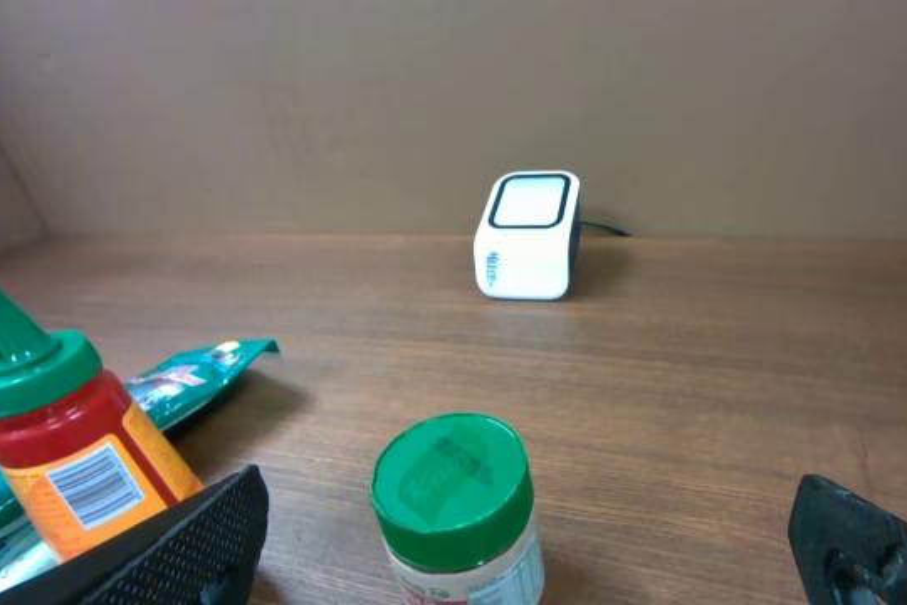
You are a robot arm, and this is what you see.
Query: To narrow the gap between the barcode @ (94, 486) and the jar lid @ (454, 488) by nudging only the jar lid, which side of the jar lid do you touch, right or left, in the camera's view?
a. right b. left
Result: a. right
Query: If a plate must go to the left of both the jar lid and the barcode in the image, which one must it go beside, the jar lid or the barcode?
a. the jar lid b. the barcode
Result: b. the barcode
